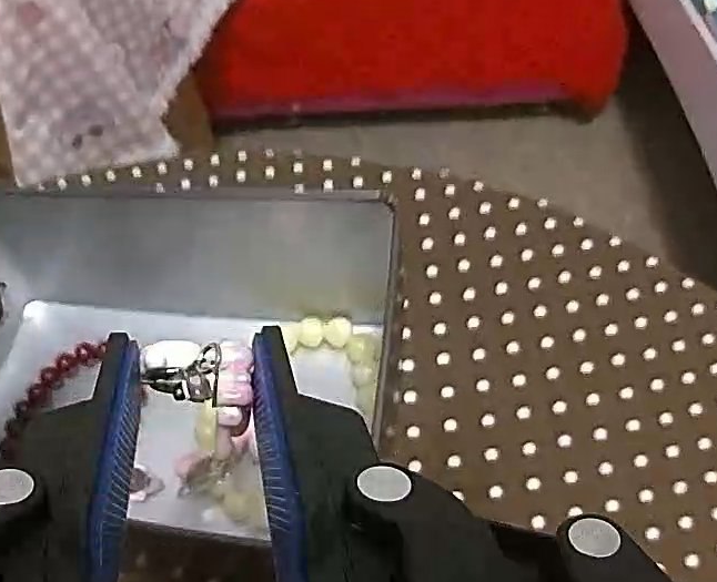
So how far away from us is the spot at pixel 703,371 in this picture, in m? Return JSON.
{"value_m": 0.216}
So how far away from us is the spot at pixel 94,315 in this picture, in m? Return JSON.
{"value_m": 0.242}
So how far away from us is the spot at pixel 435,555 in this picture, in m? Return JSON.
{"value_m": 0.074}
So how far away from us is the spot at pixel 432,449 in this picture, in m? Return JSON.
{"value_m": 0.210}
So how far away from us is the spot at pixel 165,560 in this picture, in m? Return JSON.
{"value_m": 0.172}
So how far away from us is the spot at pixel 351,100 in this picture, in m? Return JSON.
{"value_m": 1.220}
